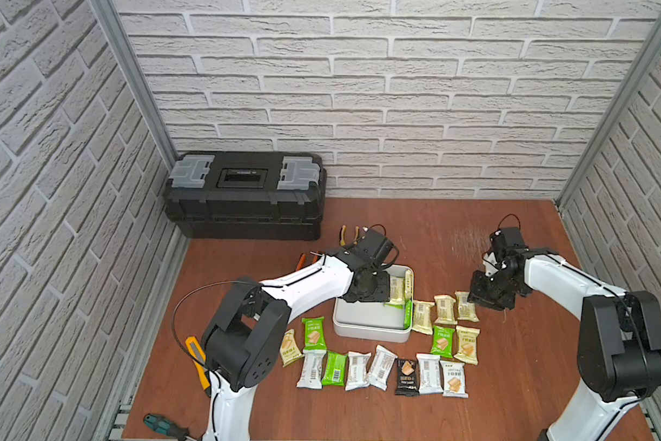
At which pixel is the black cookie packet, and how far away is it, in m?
(407, 369), 0.876 m
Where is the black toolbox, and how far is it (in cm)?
(257, 196), 99.7 cm
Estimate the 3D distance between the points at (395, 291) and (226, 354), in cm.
53.4
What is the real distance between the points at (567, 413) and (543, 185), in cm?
79.7
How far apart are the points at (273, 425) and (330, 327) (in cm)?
24.1
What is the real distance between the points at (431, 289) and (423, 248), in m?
0.139
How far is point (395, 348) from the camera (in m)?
0.922
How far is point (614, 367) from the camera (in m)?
0.494
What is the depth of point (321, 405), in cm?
84.4
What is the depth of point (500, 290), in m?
0.827
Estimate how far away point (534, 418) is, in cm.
83.3
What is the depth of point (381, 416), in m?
0.831
